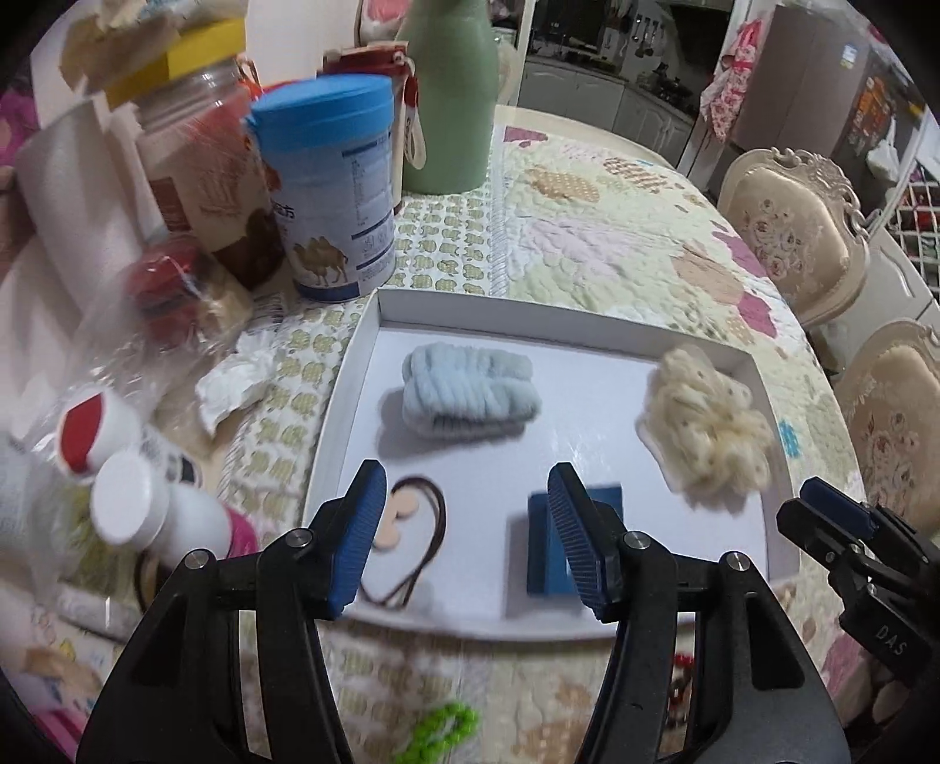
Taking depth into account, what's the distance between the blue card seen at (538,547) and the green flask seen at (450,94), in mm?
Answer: ~411 millimetres
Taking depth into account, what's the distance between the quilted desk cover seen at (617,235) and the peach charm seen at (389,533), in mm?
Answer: ~398 millimetres
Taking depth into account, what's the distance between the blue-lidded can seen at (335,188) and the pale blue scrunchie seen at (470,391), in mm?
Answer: ~160 millimetres
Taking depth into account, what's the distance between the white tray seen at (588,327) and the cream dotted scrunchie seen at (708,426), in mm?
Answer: ~120 millimetres
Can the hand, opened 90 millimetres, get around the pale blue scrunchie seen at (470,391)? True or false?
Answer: true
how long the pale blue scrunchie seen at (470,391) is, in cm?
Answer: ~8.0 centimetres
